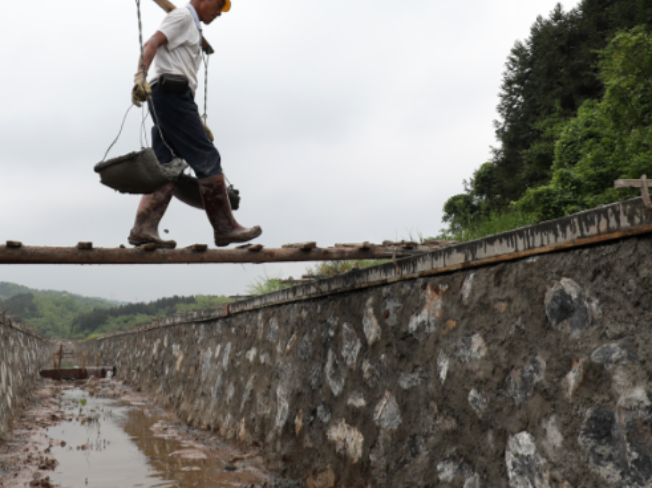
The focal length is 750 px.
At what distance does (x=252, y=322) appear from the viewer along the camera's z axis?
7237 millimetres

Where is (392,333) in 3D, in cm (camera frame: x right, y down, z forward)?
(36, 50, 429)

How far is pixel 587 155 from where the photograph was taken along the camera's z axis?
1333 centimetres

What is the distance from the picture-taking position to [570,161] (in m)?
15.1

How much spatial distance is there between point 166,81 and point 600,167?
409 inches

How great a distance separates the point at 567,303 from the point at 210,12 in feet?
9.54

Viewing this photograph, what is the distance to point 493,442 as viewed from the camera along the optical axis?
3.30 m

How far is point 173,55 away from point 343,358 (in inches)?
86.1

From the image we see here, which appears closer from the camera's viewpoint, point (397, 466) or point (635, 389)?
point (635, 389)

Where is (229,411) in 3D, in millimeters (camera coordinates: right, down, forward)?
(-1008, 1686, 7608)

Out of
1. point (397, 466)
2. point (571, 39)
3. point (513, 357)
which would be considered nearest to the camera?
point (513, 357)

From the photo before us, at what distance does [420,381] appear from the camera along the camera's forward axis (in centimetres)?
392

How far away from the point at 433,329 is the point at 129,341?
14.9 m

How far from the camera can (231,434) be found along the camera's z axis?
23.8ft

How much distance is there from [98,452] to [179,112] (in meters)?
3.75

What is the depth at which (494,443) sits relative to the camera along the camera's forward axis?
329cm

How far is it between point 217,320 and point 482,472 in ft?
19.5

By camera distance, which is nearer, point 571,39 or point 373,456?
point 373,456

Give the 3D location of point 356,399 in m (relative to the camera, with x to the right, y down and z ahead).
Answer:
(0.17, 0.93, 4.61)

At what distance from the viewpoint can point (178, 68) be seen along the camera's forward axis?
4355 mm

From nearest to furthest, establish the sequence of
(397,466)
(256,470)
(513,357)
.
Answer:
(513,357), (397,466), (256,470)

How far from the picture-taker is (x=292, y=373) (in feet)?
19.0

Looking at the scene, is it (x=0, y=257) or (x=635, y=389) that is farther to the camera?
(x=0, y=257)
